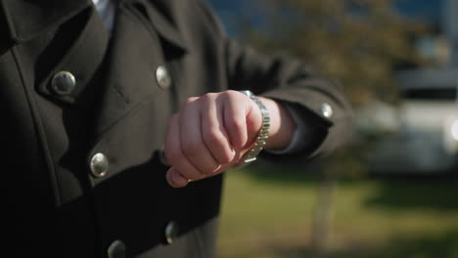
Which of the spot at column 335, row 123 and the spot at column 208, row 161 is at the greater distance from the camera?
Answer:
the spot at column 335, row 123
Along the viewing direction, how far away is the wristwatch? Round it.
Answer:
70 cm
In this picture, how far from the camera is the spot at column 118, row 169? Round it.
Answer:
74 cm
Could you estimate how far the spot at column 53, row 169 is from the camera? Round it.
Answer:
70 cm
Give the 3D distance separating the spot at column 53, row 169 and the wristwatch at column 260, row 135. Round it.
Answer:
20 cm
